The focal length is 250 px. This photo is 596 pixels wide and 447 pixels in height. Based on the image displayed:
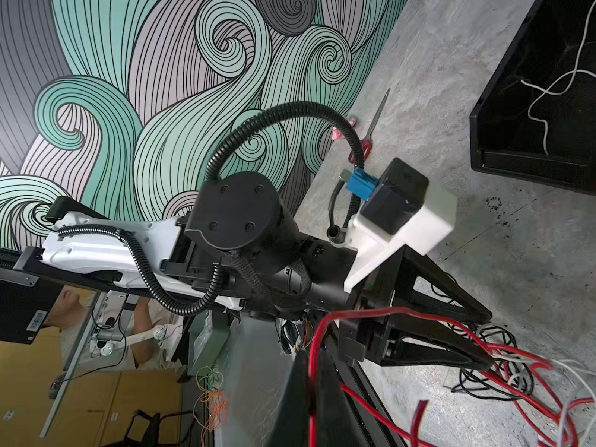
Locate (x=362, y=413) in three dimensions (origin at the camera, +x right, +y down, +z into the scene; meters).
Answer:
(0.092, 0.252, 0.354)

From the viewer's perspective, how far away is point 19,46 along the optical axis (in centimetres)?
49.2

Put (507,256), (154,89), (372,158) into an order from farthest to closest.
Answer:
1. (154,89)
2. (372,158)
3. (507,256)

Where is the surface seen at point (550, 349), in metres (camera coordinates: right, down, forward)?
(0.233, 0.108, 0.219)

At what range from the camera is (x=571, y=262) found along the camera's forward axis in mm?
225

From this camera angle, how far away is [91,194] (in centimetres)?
62.5

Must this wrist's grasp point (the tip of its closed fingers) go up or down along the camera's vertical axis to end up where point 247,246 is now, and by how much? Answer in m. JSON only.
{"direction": "up", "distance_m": 0.035}

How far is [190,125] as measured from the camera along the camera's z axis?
2.086ft

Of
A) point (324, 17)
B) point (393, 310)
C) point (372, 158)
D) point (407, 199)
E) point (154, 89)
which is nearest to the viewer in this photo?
point (407, 199)

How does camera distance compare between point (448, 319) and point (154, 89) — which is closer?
point (448, 319)

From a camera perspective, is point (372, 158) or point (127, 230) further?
point (372, 158)

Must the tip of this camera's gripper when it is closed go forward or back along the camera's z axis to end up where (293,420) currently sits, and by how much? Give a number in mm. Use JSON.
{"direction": "back", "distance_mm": 31}

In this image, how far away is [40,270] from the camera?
318 millimetres

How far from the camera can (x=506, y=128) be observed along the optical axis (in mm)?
290

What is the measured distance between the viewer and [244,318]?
795mm

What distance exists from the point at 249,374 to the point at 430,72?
762mm

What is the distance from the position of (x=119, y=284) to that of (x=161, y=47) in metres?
0.479

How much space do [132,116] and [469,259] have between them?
70.9 cm

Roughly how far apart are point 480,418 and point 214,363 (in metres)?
0.796

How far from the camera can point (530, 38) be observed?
0.259m

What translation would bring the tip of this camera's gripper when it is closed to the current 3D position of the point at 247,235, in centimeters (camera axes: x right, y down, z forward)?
(-3.6, -4.2, 6.9)

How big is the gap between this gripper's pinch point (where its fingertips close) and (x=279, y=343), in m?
0.534

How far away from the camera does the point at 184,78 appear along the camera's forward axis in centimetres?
59.4

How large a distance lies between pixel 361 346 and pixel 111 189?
27.10 inches

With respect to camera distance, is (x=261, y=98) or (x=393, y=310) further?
(x=261, y=98)

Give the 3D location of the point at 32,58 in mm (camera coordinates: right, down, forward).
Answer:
(-501, -293, 503)

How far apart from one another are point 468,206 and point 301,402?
1.147ft
